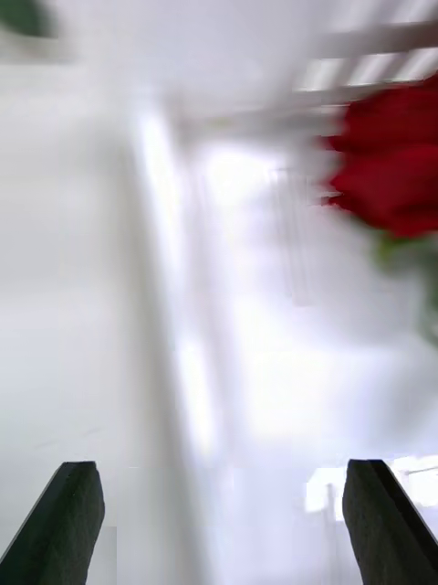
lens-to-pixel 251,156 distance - 19.8 centimetres.
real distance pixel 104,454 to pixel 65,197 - 14.5 centimetres.
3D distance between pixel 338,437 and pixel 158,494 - 10.9 centimetres.
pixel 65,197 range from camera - 19.5 centimetres.
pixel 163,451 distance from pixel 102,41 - 23.0 centimetres.
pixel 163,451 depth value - 20.4 centimetres.
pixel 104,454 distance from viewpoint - 20.2 centimetres.
